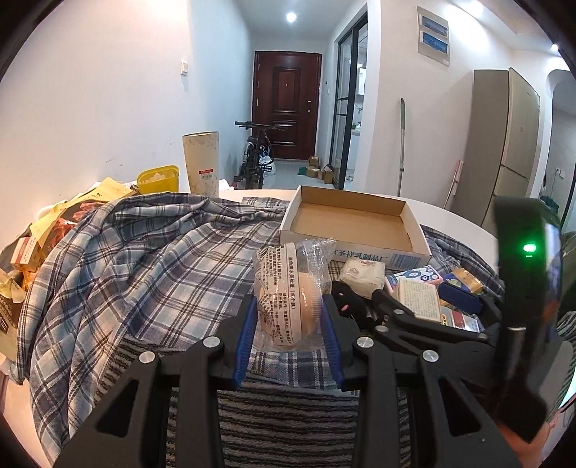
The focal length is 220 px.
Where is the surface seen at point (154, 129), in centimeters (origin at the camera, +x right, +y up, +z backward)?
(-63.6, 54.1, -81.1)

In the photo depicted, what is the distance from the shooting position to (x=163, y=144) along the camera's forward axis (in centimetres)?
93.5

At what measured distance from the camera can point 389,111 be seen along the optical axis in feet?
4.115

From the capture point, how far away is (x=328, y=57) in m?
2.586

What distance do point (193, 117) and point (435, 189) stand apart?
197.9 cm

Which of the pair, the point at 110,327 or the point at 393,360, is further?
the point at 110,327

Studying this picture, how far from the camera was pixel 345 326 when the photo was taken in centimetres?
8.7

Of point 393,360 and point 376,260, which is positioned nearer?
point 393,360

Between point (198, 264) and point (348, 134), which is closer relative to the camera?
point (198, 264)

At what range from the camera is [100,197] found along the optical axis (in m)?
0.347

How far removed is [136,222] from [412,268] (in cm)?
44.8

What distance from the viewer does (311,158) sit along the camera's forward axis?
11.084 ft

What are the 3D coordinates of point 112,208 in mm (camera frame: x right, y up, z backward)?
(-266, 52, -254)

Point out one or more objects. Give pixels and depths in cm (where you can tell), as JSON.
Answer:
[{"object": "yellow tub", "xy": [158, 180]}, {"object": "plaid cloth", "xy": [144, 252], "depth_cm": 29.5}, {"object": "tall cream cylinder", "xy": [201, 162], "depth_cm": 42.2}, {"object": "clear plastic packet", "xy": [289, 288]}]

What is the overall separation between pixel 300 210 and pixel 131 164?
755mm

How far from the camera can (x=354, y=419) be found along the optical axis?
0.114m

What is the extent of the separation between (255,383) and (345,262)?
20.9cm

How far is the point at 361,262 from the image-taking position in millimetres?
288
